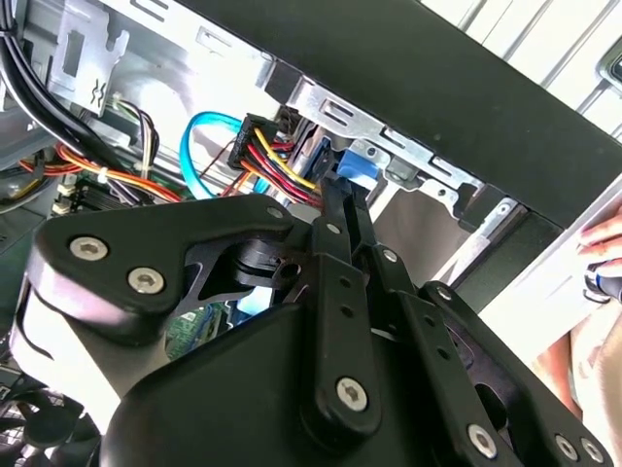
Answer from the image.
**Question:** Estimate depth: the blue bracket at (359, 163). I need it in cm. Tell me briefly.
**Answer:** Approximately 15.6 centimeters.

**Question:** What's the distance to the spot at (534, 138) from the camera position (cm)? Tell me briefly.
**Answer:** Maybe 13.5 centimeters.

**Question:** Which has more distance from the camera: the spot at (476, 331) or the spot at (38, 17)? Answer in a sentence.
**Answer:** The spot at (38, 17) sits farther back.

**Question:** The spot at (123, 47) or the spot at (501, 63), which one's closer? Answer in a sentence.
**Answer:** The nearer one is the spot at (501, 63).

